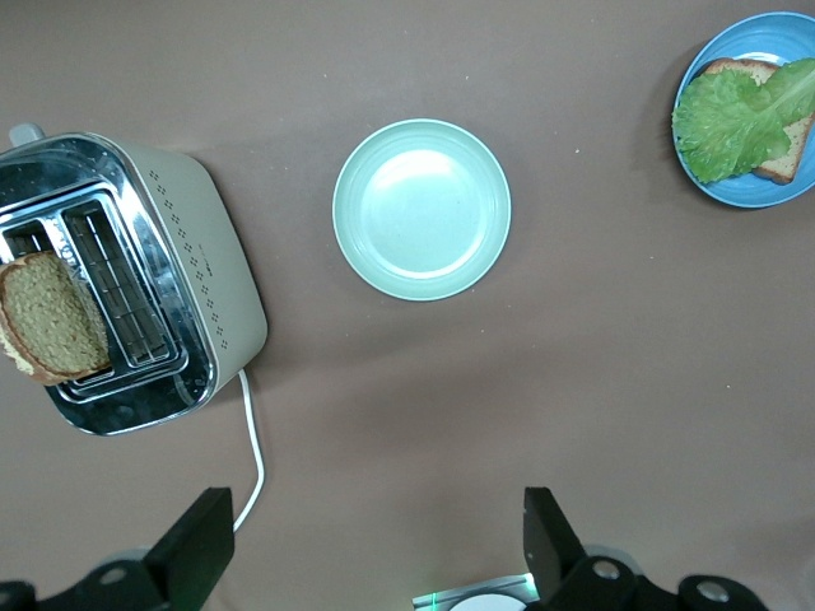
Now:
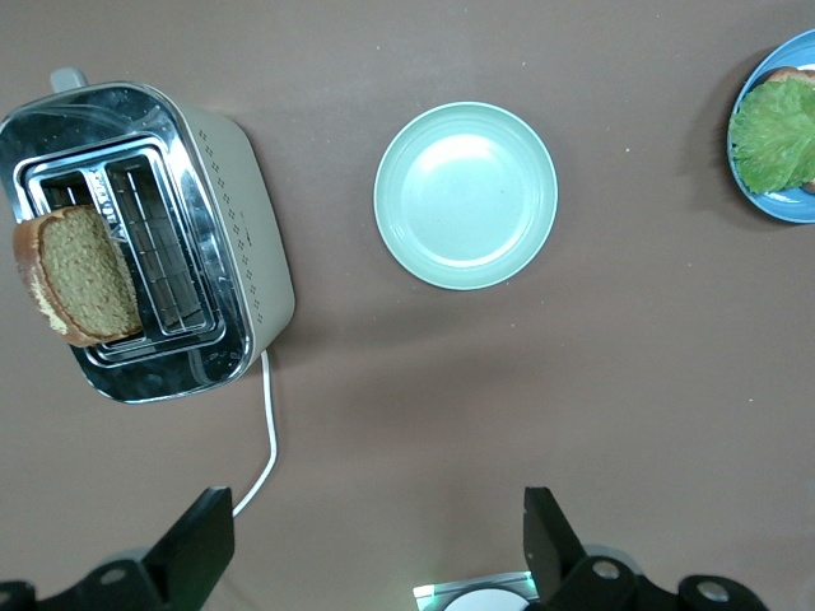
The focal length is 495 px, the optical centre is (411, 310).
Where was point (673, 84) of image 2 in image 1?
[614, 84]
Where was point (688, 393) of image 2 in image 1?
[664, 384]
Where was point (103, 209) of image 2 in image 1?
[63, 253]
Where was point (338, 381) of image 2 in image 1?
[317, 398]
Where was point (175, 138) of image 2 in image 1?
[124, 181]
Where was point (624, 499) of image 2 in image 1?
[612, 495]
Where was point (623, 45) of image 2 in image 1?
[561, 51]
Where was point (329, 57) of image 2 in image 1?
[279, 89]
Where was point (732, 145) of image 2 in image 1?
[677, 138]
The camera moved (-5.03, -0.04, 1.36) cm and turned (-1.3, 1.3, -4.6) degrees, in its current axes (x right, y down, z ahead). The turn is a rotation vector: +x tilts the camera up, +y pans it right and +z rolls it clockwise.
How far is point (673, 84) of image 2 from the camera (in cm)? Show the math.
Match in image 1: (614, 84)
Lens distortion: small
Corrected for the turn = (614, 84) rotated by (1.3, -1.3, 4.6) degrees = (621, 89)
Disparity in x = 621 − 673 = -52 px
Pixels from centre = 621 − 411 = 210 px
Depth = (focal length × move right − pixels from centre × move ahead) ÷ disparity = (495 × (-5.03) − 210 × 1.36) ÷ (-52) = (-2489.85 − 285.6) ÷ (-52) = -2775.45 ÷ (-52) = 53.4 cm
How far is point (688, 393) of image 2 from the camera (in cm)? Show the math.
Match in image 1: (664, 384)
Lens distortion: small
Corrected for the turn = (664, 384) rotated by (1.3, -1.3, 4.6) degrees = (643, 391)
Disparity in x = 643 − 688 = -45 px
Pixels from centre = 643 − 411 = 232 px
Depth = (focal length × move right − pixels from centre × move ahead) ÷ disparity = (495 × (-5.03) − 232 × 1.36) ÷ (-45) = (-2489.85 − 315.52) ÷ (-45) = -2805.37 ÷ (-45) = 62.3 cm
